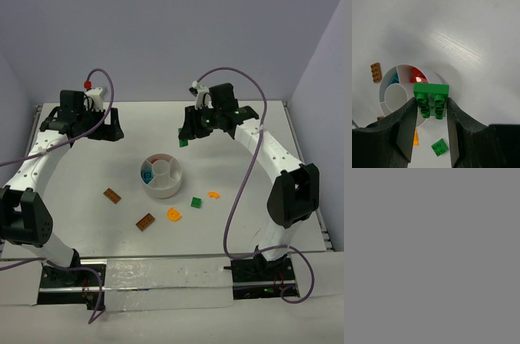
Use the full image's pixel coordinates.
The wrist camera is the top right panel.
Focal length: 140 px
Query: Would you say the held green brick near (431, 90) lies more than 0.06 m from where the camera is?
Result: yep
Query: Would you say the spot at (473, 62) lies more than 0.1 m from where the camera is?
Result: yep
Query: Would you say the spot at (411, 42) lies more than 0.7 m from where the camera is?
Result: nope
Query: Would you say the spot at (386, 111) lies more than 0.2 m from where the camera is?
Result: yep
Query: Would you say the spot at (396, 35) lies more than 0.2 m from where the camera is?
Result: yep
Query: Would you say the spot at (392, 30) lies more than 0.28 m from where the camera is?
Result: yep
